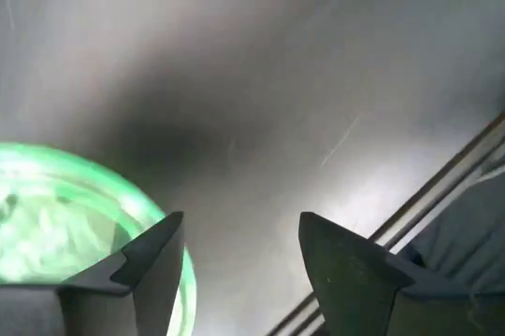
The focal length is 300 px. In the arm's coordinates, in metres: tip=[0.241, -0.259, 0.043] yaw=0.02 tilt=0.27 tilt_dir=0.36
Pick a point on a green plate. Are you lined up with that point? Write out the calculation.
Green plate: pixel (5, 215)
Going straight down, the gripper lands at: (205, 180)
Offset right in the image ≈ -0.098 m
Offset up in the image ≈ -0.010 m
Image right, in the arm's axes = (cos(yaw), sin(yaw)) = (cos(0.02), sin(0.02)) = (1.000, 0.020)
Image up, in the arm's axes = (-sin(yaw), cos(yaw)) = (-0.020, 1.000)
Move = offset right · image right + offset up · image up = -0.098 · (1.000, 0.020) + (-0.010) · (-0.020, 1.000) = (-0.098, -0.012) m
Goal = tip + move = (0.241, -0.259) + (-0.098, -0.012) = (0.143, -0.271) m
Distance to move = √((-0.098)² + (-0.012)²) = 0.099 m
Lined up (within 0.02 m)? 0.099 ≥ 0.02, so no
